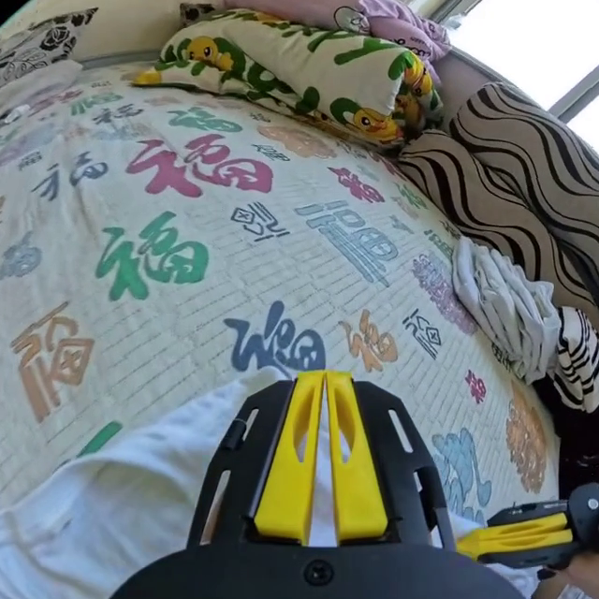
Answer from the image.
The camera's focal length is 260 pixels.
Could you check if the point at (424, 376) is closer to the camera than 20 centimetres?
no

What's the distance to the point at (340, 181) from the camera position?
69.3 centimetres

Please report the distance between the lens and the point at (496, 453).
34.2 centimetres

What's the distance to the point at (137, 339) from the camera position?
24.9 centimetres

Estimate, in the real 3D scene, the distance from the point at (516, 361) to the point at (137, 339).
81.1 centimetres

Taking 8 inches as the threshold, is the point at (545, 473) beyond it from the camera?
yes

